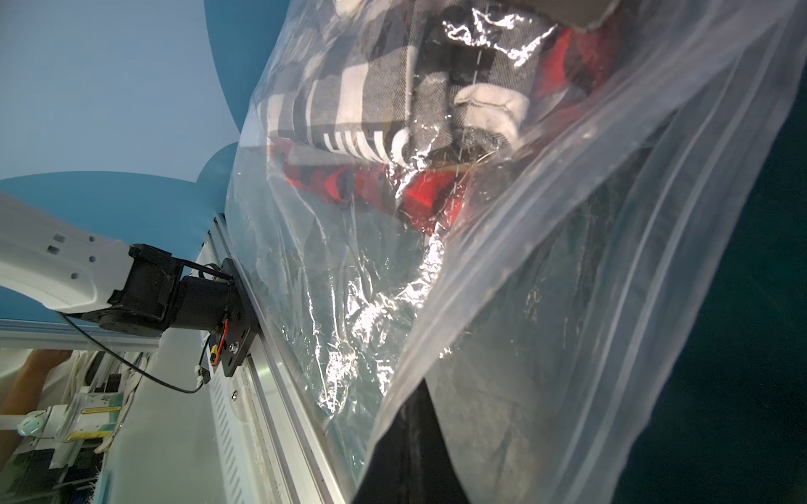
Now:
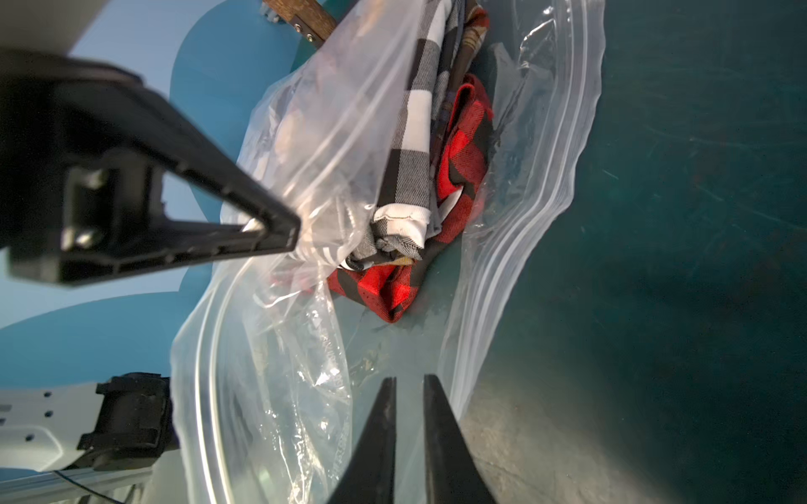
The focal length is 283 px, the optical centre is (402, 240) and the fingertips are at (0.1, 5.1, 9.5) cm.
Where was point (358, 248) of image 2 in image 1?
[425, 137]
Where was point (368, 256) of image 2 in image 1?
[438, 148]
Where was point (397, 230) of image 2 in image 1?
[480, 122]
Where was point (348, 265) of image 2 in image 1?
[404, 160]
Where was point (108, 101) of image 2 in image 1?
out of view
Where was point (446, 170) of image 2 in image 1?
[563, 52]
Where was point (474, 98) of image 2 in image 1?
out of view
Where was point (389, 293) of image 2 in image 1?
[444, 207]
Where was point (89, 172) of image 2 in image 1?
out of view
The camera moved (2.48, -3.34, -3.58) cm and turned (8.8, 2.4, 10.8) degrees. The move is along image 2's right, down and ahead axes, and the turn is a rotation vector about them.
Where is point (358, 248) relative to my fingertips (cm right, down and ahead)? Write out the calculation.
Match in image 1: (425, 137)
Lens distortion: small, but non-square pixels can throw off triangulation
Depth by eye: about 19.9 cm
Right of the camera = (x - centre x) * depth / focal length = (358 - 402) * 19.9 / 283 = -3.1 cm
Down from the camera = (y - centre y) * depth / focal length = (248 - 240) * 19.9 / 283 = 0.6 cm
From the fingertips = (right, down, depth) - fingertips = (-3.1, 0.6, 19.9) - (0.1, 5.1, 9.5) = (-3.2, -4.5, 10.4) cm
Would closing now pinch that exact spot? no
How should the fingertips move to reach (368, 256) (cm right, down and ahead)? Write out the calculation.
Match in image 1: (438, 148)
Lens distortion: small, but non-square pixels can throw off triangulation
Depth by eye: about 20.2 cm
Right of the camera = (x - centre x) * depth / focal length = (368 - 402) * 20.2 / 283 = -2.4 cm
Down from the camera = (y - centre y) * depth / focal length = (256 - 240) * 20.2 / 283 = 1.1 cm
From the fingertips = (right, down, depth) - fingertips = (-2.4, 1.1, 20.2) - (0.1, 5.1, 9.5) = (-2.5, -4.0, 10.7) cm
Would closing now pinch that exact spot? no
